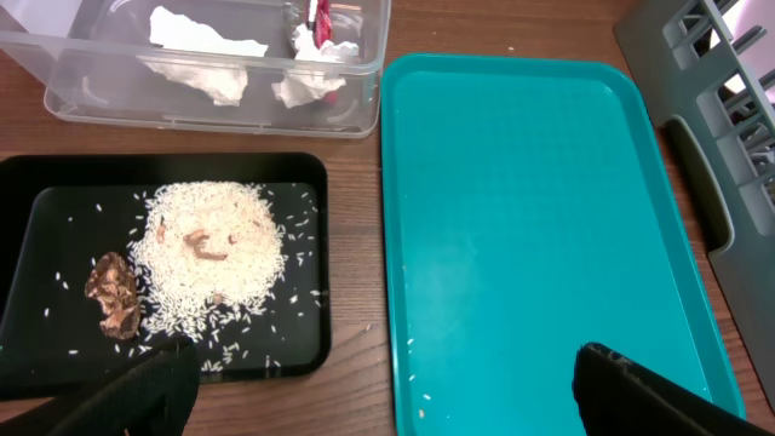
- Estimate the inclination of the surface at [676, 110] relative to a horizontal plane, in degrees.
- 85°.
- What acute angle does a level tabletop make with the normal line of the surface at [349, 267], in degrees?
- 90°.
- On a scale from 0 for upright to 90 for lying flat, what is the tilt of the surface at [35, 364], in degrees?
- 89°.
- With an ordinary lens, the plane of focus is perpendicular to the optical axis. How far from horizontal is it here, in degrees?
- 22°.
